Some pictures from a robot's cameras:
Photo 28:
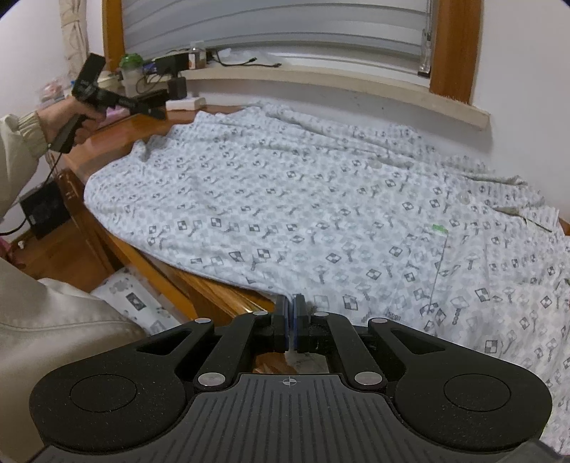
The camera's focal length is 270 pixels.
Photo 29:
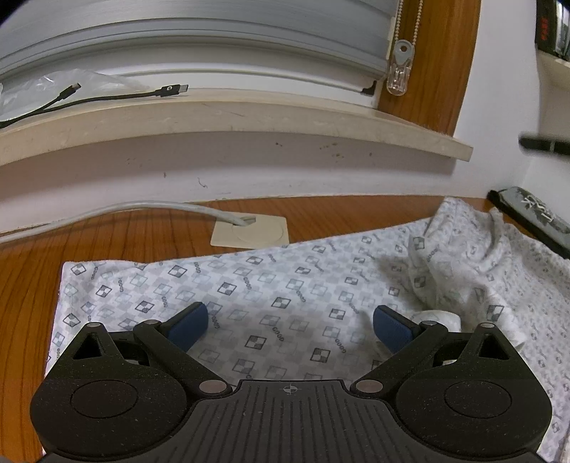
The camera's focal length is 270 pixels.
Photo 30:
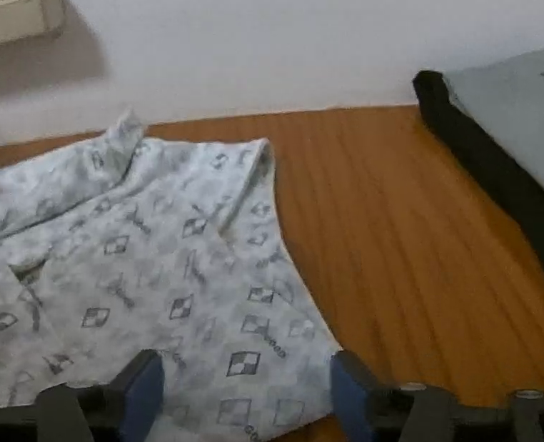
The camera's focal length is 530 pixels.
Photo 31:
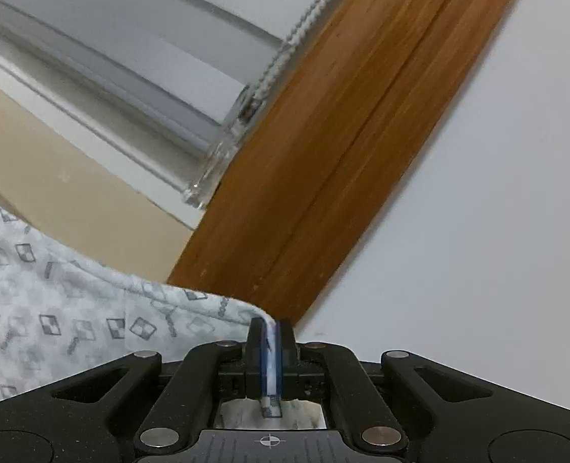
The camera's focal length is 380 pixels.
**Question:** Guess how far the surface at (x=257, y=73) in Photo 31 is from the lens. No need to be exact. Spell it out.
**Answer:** Twenty-five centimetres

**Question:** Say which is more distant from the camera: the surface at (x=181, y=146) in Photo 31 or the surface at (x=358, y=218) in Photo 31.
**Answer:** The surface at (x=181, y=146) in Photo 31

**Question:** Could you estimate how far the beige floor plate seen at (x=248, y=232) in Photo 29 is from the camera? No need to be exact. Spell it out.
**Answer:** Twenty-four centimetres

